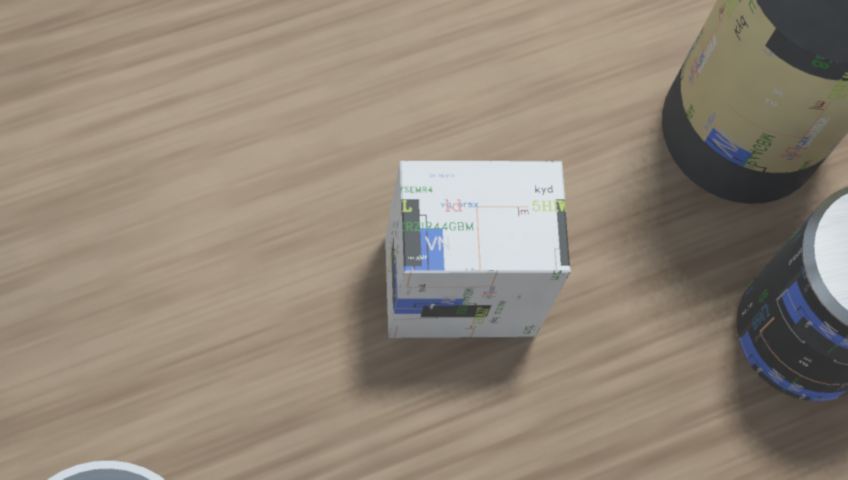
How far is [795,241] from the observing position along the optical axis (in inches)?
26.64

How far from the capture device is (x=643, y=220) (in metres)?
0.775

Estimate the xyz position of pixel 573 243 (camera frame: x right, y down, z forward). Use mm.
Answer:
(76, 2, 767)

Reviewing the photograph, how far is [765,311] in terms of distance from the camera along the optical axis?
2.332 feet

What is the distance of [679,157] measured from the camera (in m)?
0.782

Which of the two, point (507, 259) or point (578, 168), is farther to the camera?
point (578, 168)

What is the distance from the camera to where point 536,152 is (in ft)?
2.571

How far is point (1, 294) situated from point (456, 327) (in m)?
0.221

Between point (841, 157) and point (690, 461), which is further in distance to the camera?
point (841, 157)

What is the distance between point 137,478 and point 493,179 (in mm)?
202

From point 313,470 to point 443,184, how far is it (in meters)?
0.154

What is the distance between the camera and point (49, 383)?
0.716m

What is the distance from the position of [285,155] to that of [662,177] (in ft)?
0.643

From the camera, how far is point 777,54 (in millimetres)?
655

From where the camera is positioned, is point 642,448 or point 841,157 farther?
point 841,157

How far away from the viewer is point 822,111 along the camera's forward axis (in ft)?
2.239

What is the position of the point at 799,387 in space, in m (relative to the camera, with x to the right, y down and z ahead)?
(0.182, 0.071, 0.729)
